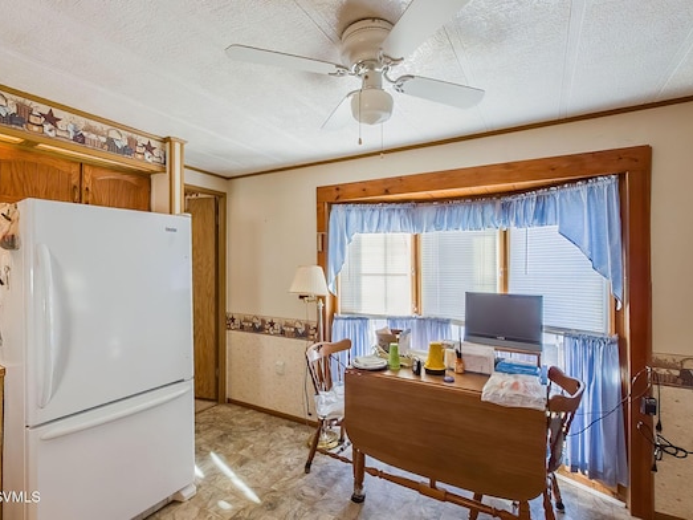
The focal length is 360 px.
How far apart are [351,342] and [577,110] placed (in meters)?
2.24

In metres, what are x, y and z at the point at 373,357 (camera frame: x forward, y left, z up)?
(2.34, -0.18, -0.63)

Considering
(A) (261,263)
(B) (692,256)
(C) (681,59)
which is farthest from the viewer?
(A) (261,263)

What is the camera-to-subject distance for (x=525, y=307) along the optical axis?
2278 mm

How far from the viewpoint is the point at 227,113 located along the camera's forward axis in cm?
212

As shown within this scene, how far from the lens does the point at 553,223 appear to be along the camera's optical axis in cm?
236

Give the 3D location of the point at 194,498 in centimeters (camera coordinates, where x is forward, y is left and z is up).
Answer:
(225, 92, -144)

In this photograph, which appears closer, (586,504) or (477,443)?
(477,443)

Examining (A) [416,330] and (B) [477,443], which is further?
(A) [416,330]

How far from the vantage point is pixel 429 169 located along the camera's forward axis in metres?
2.64

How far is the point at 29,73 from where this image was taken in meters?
1.70

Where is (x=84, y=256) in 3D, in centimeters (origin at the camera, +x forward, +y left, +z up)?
(178, 124, 2)

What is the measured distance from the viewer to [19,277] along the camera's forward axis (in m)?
1.69

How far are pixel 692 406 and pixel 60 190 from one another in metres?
3.62

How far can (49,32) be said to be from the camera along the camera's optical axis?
139cm

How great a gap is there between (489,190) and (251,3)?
1972 millimetres

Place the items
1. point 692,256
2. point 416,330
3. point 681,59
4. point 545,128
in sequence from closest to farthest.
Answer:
point 681,59, point 692,256, point 545,128, point 416,330

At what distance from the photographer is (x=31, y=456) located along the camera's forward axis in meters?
1.63

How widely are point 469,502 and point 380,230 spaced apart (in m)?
1.94

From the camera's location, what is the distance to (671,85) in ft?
5.65

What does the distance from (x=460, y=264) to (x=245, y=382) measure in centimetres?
235

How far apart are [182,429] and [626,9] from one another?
285 centimetres

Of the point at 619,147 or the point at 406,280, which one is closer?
the point at 619,147
